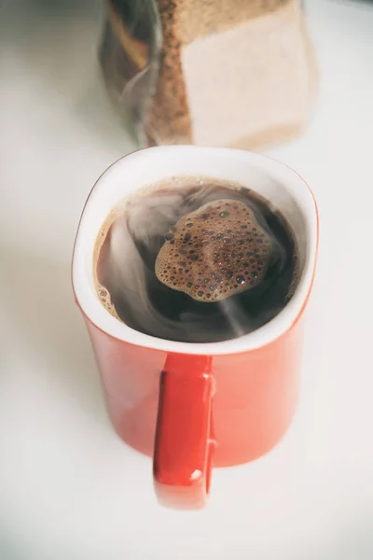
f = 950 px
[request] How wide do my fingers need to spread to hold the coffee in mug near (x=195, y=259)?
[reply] 7.8 cm
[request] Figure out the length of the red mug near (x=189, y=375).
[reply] 12.3 cm
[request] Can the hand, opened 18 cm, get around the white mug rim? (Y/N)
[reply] Y
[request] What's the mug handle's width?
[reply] 1.8 cm
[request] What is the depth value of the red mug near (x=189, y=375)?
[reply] 30.2 cm
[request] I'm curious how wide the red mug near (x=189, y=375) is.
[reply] 7.2 cm
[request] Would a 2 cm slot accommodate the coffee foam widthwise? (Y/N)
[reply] N
